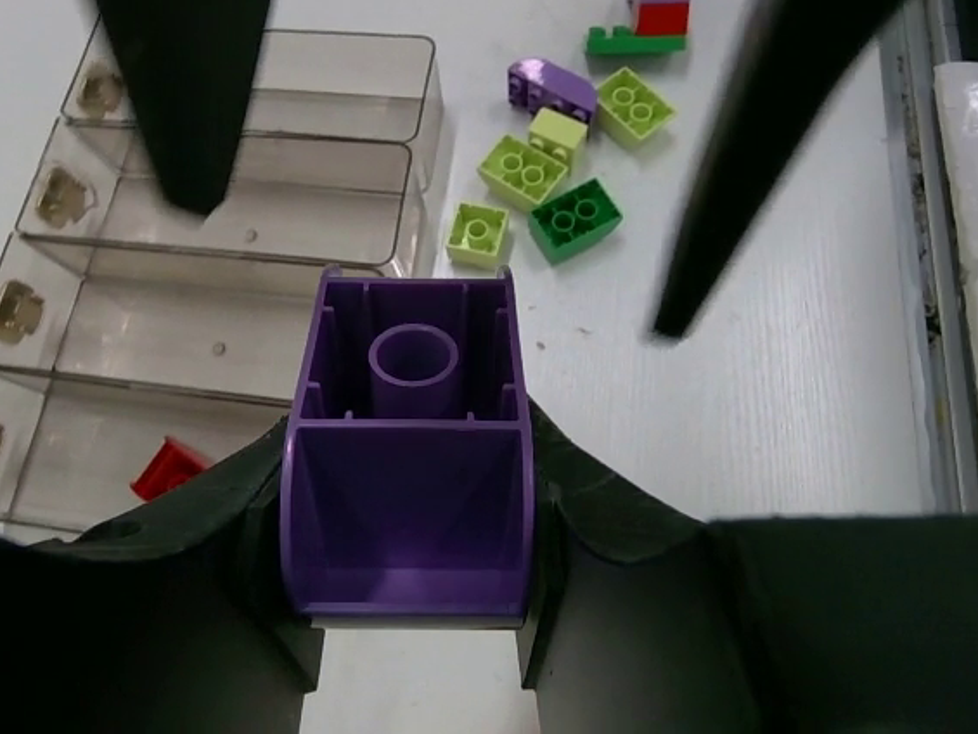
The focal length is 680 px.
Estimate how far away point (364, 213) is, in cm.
44.4
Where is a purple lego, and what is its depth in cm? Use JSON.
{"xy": [407, 464], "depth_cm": 9.3}
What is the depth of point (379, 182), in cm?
43.9
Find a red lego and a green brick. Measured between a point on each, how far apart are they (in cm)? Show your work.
Red lego: at (660, 19), depth: about 43.1 cm
Green brick: at (572, 222), depth: about 40.5 cm
Offset in the image plane: about 14.8 cm
Depth offset = 43.1 - 40.5 = 2.6 cm
Distance = sqrt(offset in the image plane^2 + depth offset^2) = sqrt(14.8^2 + 2.6^2) = 15.0 cm
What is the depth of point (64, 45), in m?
0.518
